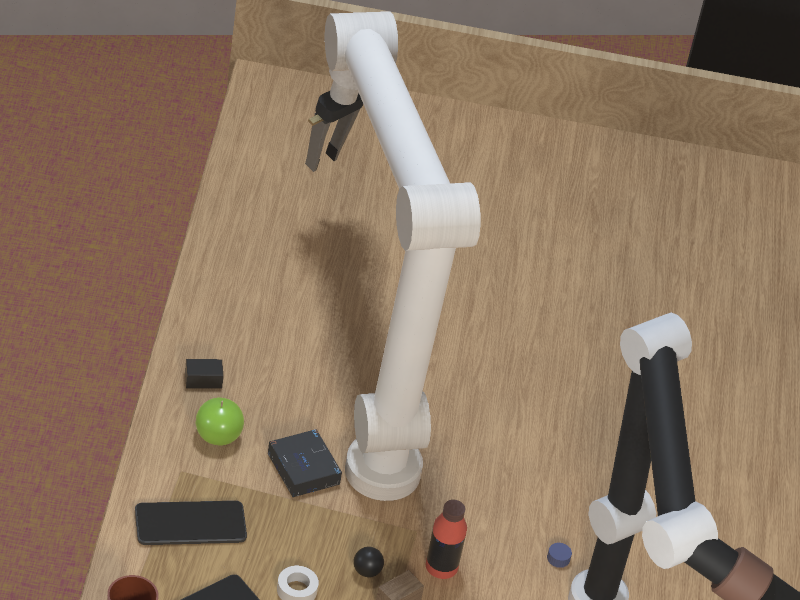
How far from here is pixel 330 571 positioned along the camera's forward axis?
3602 millimetres

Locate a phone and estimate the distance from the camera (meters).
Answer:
[190, 522], 3.622 meters

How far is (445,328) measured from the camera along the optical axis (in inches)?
156.75

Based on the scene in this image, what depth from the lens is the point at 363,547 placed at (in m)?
3.596

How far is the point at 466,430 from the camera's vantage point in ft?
12.571

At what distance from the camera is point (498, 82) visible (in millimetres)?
4347

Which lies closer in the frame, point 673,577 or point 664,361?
point 664,361

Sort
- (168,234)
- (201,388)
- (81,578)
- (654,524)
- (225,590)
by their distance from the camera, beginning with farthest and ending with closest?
(168,234) → (81,578) → (201,388) → (225,590) → (654,524)

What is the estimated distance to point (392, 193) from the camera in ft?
13.748

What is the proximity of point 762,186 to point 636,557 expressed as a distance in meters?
0.883

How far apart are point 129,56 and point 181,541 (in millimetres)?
2398

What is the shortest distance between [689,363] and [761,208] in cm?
41.0

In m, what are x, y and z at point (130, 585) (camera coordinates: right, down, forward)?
(-0.361, 0.382, 3.459)

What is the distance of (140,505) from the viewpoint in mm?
3632

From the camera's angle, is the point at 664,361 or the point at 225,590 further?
the point at 225,590

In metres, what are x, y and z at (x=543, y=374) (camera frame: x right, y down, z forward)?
(0.219, 0.114, 3.937)

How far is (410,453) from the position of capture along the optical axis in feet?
12.256

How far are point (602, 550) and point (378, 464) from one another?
0.368 metres
